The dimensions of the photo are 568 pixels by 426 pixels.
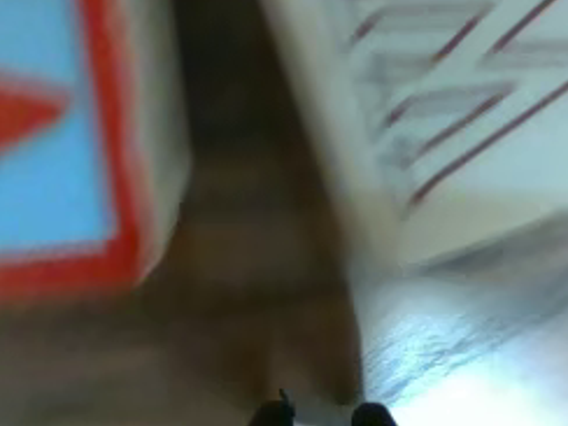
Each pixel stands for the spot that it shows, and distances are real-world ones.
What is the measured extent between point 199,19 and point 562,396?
69 mm

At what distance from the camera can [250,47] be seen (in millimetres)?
87

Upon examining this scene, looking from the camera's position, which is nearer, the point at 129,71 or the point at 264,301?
the point at 129,71

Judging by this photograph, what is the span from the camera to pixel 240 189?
9.2 cm

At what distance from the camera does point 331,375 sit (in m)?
0.10

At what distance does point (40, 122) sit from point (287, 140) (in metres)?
0.04

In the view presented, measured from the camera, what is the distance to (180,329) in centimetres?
9.7

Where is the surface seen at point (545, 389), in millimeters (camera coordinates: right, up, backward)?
(36, -24, -102)

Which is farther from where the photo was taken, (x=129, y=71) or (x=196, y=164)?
(x=196, y=164)

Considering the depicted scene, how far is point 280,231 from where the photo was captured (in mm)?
94

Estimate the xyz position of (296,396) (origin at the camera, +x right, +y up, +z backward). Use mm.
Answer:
(2, -24, -101)

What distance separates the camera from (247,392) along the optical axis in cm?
10.0

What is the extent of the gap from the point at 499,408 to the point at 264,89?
5.4 cm

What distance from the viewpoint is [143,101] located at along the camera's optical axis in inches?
2.45

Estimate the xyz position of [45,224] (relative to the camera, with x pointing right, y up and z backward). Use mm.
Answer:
(-19, -1, -62)

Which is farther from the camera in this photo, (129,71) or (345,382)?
(345,382)

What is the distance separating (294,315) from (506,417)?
0.03 meters

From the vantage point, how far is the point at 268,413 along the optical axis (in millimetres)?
89

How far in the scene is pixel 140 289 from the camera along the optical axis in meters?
0.10
